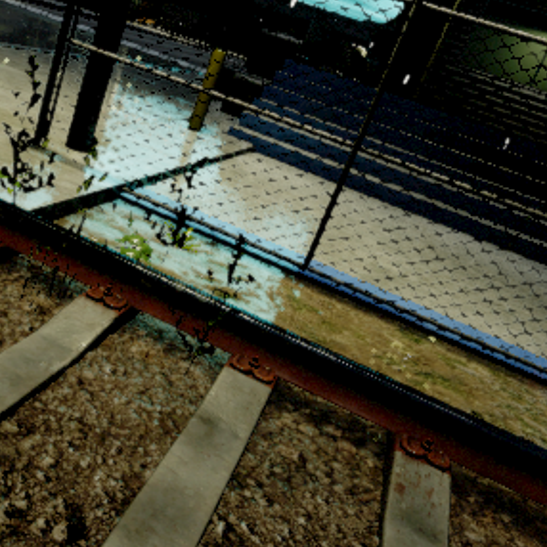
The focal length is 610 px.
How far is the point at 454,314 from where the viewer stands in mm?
5432

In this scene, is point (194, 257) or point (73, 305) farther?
point (194, 257)

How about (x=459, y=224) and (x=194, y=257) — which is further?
(x=459, y=224)

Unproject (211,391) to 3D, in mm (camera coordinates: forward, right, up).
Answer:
(2571, -275, -486)

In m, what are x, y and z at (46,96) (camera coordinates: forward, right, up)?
(4.94, -1.96, 1.52)

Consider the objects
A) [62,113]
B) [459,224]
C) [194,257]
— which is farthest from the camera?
[459,224]

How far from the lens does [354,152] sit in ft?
15.1

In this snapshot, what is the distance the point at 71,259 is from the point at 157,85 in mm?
11028

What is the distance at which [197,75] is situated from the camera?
20141 millimetres

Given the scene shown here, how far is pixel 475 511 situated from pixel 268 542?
1.06 meters

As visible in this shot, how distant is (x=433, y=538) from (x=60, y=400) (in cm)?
143

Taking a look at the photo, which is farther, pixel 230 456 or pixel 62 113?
pixel 62 113

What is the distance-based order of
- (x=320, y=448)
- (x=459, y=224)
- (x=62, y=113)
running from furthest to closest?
(x=459, y=224) > (x=62, y=113) > (x=320, y=448)

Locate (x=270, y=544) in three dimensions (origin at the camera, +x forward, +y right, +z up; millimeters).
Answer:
(2051, -27, -869)

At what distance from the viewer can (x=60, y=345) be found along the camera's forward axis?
2.48m

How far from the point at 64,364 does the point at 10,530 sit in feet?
2.64

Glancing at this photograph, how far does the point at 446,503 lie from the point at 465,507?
25cm

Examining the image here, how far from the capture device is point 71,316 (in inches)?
104

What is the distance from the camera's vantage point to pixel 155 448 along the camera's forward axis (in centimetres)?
221

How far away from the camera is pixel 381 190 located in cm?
957

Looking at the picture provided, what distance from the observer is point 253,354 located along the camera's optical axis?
9.46 ft

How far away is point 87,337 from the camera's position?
2.58 m

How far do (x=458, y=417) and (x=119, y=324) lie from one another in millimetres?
1531
